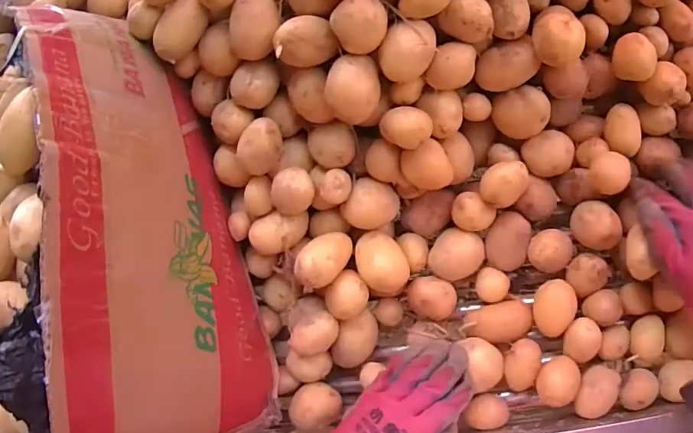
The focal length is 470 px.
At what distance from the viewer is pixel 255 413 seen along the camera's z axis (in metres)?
0.402

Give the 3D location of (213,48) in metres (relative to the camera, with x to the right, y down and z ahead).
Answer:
(-0.126, -0.148, 0.389)

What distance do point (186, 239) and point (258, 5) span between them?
18.9 cm

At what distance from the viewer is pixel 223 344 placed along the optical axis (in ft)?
1.193

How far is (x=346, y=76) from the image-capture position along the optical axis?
0.364m

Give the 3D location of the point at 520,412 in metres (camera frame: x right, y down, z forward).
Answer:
(0.172, 0.201, 0.426)

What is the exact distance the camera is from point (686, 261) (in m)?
0.302

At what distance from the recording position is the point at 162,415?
301 mm

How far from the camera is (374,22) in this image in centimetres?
33.8

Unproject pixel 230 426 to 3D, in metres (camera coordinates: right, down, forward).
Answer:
(-0.108, 0.167, 0.363)

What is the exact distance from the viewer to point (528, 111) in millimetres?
389

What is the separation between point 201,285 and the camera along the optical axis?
13.83 inches

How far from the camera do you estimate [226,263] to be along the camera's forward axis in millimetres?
411

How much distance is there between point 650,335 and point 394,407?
25.4cm
